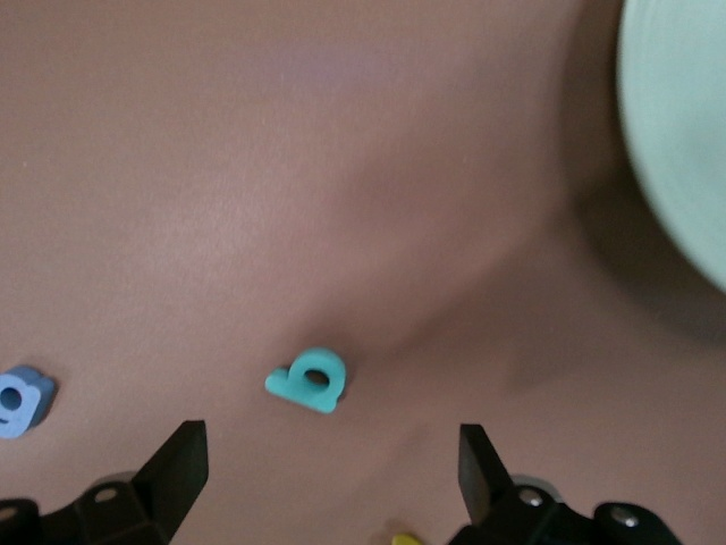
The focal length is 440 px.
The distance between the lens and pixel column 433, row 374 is 18.9 cm.
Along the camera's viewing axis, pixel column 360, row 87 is 16.9 cm out.
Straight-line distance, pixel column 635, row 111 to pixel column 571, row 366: 10.1 cm.
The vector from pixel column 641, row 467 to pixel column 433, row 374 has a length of 10.1 cm.
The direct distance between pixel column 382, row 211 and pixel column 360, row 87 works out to 4.8 cm.
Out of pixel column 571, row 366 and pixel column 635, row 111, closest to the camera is pixel column 635, row 111.
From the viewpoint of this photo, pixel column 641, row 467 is 19.1 cm away.
